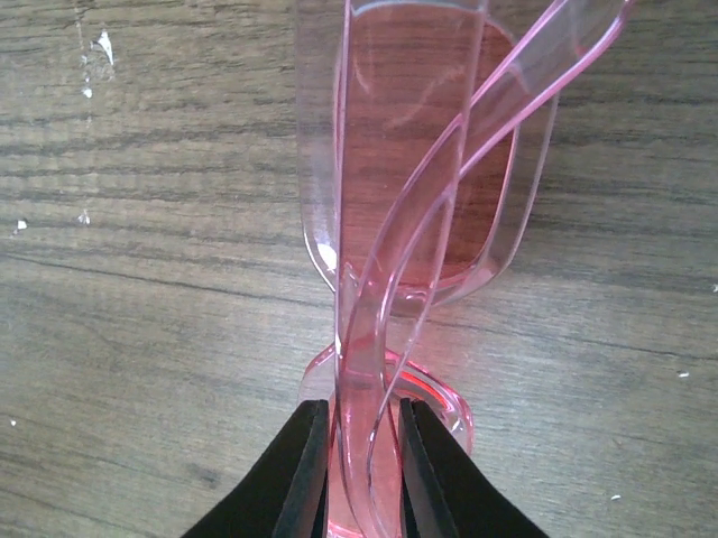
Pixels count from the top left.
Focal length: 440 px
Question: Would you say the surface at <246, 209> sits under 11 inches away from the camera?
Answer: Yep.

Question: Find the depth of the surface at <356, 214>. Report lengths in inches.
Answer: It's roughly 5.6 inches from the lens.

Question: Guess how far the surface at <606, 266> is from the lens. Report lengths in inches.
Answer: The camera is 5.0 inches from the surface at <606, 266>.

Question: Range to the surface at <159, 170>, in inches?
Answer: About 6.2 inches from the camera.

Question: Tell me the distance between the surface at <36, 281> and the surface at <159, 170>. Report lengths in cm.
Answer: It comes to 8.5 centimetres.

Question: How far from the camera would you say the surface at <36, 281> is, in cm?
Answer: I'd estimate 18.8 centimetres.

